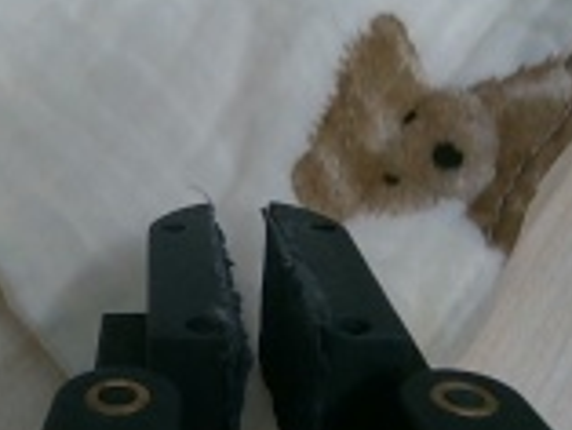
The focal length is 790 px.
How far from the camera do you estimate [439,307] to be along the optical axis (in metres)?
0.122

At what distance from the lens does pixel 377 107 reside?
14.0 cm

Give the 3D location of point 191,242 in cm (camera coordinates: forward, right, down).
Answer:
(9.3, -1.1, 0.3)

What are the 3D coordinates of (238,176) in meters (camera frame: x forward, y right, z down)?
(0.129, -0.008, -0.006)

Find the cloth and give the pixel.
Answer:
[129,5]

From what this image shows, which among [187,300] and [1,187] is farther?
[1,187]

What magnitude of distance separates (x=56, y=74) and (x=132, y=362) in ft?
0.213

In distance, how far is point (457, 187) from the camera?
0.136m

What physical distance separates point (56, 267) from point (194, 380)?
0.164 feet

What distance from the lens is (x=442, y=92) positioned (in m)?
0.144

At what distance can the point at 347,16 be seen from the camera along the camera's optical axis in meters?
0.147

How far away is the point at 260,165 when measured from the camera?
13.1cm

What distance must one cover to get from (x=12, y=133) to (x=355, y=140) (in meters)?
0.057

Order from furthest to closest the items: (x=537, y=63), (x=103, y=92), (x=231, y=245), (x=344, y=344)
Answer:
1. (x=537, y=63)
2. (x=103, y=92)
3. (x=231, y=245)
4. (x=344, y=344)

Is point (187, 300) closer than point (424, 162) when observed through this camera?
Yes

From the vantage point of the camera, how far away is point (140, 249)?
0.120 meters

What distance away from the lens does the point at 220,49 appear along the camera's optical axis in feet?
0.455

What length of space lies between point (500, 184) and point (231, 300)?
0.070m
